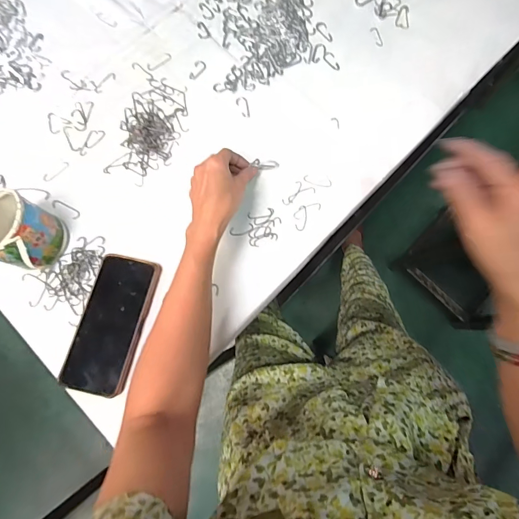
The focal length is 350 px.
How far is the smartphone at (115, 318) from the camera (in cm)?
46.2
